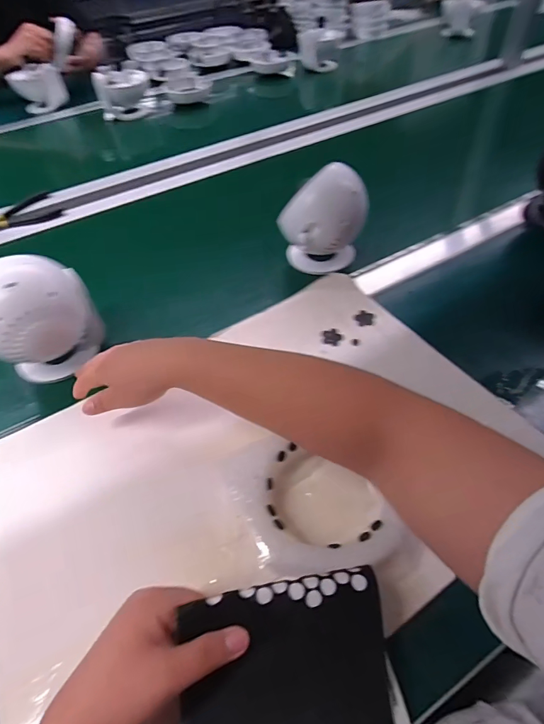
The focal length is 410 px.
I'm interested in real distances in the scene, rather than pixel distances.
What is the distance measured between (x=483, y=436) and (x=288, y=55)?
4.391 feet

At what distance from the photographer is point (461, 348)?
0.47 metres

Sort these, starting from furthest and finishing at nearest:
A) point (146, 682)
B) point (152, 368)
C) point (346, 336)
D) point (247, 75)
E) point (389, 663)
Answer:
point (247, 75) > point (346, 336) > point (152, 368) > point (389, 663) > point (146, 682)

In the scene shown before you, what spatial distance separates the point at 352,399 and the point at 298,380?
2.05 inches

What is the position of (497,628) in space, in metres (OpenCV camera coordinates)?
(0.119, 0.142, 0.214)

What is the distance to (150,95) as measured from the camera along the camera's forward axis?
106.5 cm

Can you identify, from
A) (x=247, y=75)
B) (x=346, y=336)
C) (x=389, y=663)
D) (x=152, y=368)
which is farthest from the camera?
(x=247, y=75)

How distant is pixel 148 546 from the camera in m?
0.35

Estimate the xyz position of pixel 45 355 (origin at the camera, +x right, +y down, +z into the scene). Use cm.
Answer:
(-24.2, -0.6, 43.6)

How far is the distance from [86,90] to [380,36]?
1002 millimetres

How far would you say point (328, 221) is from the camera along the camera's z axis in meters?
0.51

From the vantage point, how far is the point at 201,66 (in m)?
1.21

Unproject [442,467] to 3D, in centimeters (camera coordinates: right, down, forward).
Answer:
(11.3, 7.0, 27.0)

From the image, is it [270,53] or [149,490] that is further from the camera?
[270,53]

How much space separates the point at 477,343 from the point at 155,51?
1399 millimetres

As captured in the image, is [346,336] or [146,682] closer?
[146,682]

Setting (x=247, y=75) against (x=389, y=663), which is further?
(x=247, y=75)

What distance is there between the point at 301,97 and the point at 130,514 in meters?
1.31

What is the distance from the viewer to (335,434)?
1.019 feet

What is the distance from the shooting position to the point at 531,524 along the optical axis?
19.9 cm

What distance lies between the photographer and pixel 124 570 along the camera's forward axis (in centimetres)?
34.0

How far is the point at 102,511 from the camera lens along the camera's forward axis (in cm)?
37.7

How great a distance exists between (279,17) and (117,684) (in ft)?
6.19
